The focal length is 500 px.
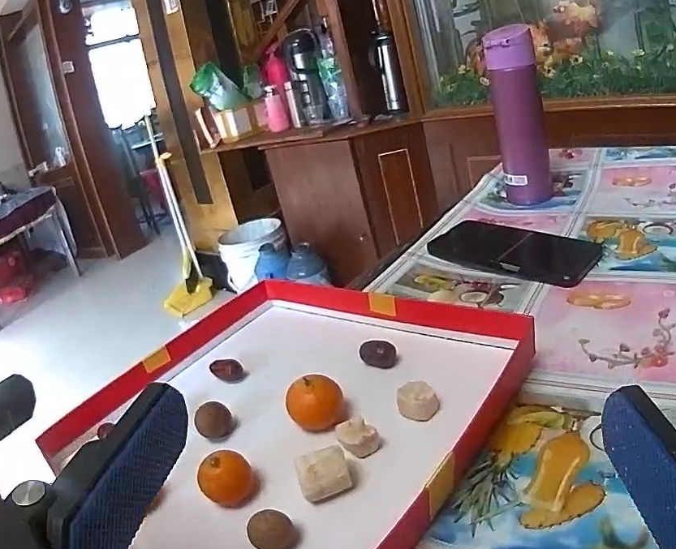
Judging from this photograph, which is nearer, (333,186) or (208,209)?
(333,186)

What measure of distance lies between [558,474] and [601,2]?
1.398 metres

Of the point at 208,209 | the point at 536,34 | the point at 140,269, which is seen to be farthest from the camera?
the point at 140,269

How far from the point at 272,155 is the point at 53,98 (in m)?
2.918

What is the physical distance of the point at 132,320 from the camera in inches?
98.83

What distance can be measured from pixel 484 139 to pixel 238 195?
1.215 metres

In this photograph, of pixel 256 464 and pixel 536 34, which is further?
pixel 536 34

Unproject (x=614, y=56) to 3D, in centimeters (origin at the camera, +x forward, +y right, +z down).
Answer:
(118.4, 79.3, -63.0)

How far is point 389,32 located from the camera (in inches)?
62.52

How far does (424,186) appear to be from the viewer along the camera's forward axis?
1665mm

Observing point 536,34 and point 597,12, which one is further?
point 536,34

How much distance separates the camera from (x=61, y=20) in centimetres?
296.6

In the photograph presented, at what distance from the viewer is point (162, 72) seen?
83.51 inches

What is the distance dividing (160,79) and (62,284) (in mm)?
2069

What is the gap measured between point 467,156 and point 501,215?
1.022 m

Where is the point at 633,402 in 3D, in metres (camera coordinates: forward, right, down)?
(0.086, 0.059, 0.027)

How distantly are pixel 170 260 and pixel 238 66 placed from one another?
5.043 ft

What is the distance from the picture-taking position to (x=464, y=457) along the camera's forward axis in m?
0.236

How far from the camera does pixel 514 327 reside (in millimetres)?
314

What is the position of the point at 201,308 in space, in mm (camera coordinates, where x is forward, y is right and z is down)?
(2411, -676, 172)

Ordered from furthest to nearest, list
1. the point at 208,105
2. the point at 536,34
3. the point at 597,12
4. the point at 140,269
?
the point at 140,269, the point at 208,105, the point at 536,34, the point at 597,12

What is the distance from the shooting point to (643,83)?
3.755 feet

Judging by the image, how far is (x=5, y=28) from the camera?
12.009ft
